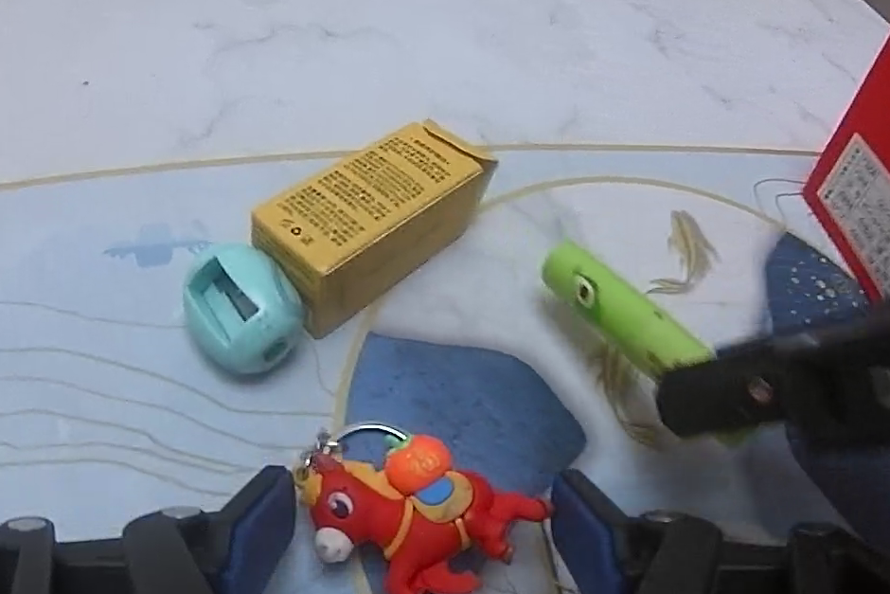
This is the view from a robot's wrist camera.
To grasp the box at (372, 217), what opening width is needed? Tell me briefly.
Maybe 1.6 inches.
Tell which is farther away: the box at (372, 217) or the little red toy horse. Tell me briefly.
That would be the box.
